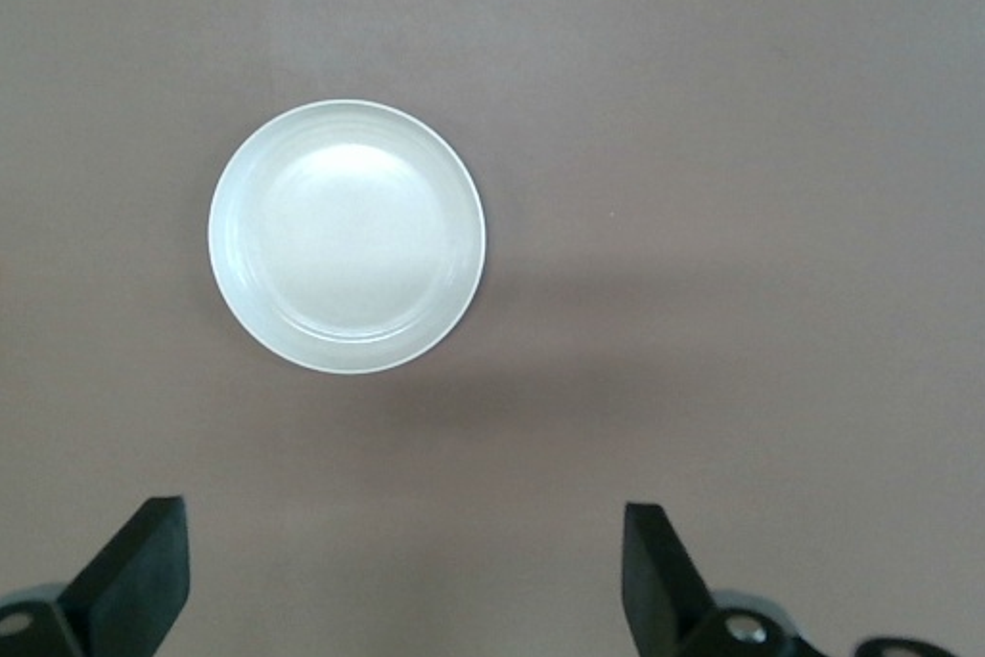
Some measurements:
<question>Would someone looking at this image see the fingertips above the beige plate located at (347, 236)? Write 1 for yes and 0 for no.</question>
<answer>0.</answer>
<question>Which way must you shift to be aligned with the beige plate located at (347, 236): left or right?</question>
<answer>Left, as far as I can tell.</answer>
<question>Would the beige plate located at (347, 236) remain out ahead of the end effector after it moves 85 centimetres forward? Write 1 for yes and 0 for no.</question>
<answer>0</answer>
